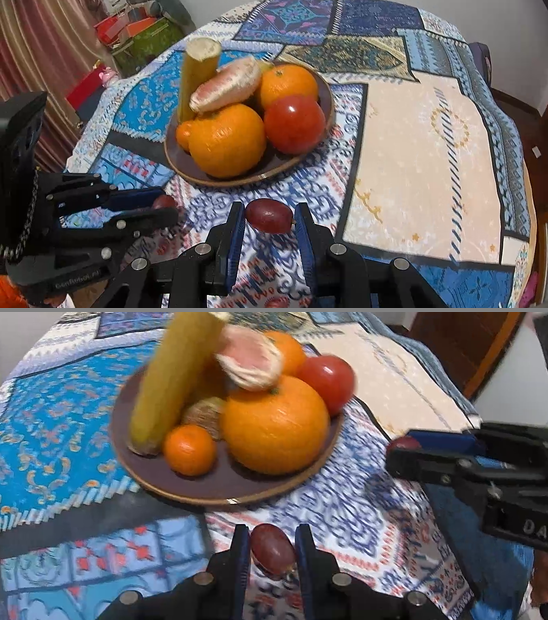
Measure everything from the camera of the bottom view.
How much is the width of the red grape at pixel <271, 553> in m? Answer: About 0.028 metres
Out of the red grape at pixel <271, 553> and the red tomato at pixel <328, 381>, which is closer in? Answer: The red grape
